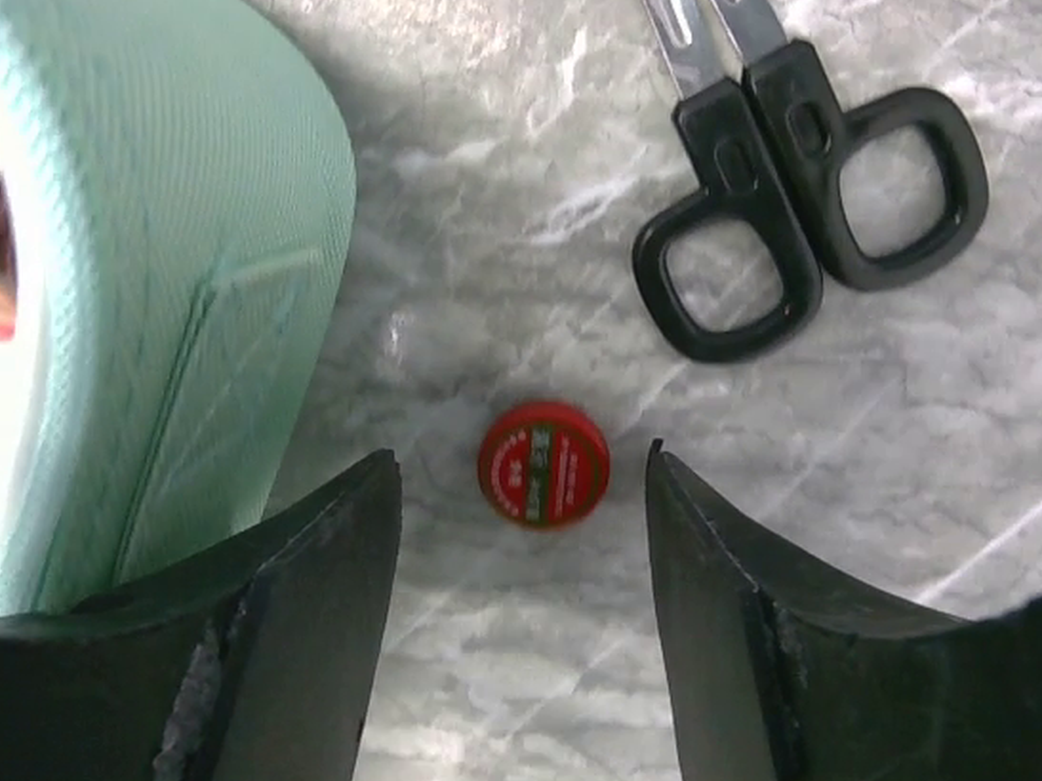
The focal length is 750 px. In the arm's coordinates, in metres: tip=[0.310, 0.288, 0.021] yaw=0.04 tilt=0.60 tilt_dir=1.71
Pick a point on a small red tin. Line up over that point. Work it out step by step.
Small red tin: pixel (543, 456)
Spot straight below the gripper: (521, 468)
Error right in the image ≈ 0.004 m
Error up in the image ≈ 0.004 m
Image right, in the arm's axes = (cos(yaw), sin(yaw)) = (cos(0.04), sin(0.04)) = (0.999, 0.040)
Image up, in the arm's axes = (-sin(yaw), cos(yaw)) = (-0.040, 0.999)
Move = error right * image right + error up * image up = 0.004 * (0.999, 0.040) + 0.004 * (-0.040, 0.999) = (0.004, 0.004) m
New position = tip + move = (0.310, 0.288) + (0.004, 0.004) = (0.314, 0.292) m
Length of the move = sqrt(0.004^2 + 0.004^2) = 0.006 m
Already lined up (within 0.02 m)? 0.006 < 0.02, so yes
